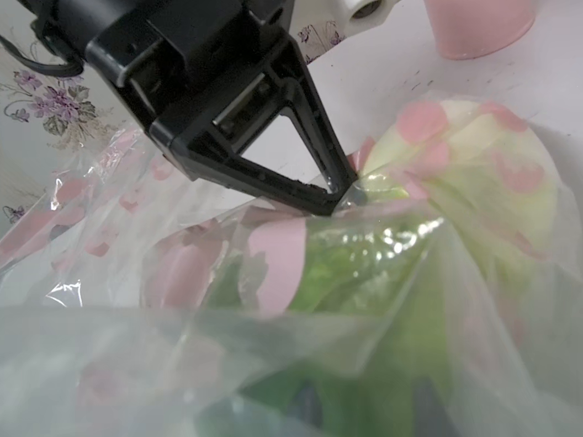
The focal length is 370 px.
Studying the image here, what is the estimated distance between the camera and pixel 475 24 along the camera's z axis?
11.24 inches

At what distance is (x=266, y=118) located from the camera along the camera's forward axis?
169 mm

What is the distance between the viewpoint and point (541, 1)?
0.30 m

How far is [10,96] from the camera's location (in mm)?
504

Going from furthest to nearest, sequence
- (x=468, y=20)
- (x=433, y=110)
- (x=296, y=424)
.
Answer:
(x=468, y=20) → (x=433, y=110) → (x=296, y=424)

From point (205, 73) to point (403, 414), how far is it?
124mm

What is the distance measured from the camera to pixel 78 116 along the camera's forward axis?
530mm

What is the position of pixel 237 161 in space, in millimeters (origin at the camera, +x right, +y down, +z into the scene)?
(-21, -23, 162)

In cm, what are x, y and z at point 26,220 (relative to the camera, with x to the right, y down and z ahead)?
(-30.3, -0.2, 50.8)

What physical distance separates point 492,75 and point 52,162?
54.0cm

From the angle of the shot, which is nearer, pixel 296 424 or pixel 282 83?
pixel 296 424

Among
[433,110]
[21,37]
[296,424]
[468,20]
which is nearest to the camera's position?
[296,424]

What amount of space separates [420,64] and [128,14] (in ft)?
0.92

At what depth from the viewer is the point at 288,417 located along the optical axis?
0.293 ft

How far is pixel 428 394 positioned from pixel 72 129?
0.56 metres

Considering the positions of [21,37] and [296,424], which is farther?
[21,37]

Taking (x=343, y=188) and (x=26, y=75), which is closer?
(x=343, y=188)

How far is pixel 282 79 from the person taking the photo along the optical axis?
160 mm

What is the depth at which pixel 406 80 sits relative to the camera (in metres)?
0.33

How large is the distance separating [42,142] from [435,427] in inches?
22.95

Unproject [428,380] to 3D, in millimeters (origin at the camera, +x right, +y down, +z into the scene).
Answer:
(37, 40, 97)

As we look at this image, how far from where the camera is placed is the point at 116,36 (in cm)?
12.9

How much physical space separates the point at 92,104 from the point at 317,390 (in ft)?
1.76
